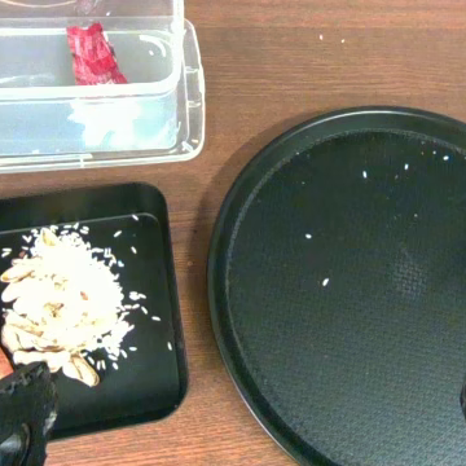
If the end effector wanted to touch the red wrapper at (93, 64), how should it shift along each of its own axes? left 6.7 inches, then up 1.6 inches, then forward 15.0 inches
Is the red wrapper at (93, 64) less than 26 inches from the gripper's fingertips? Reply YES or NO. YES
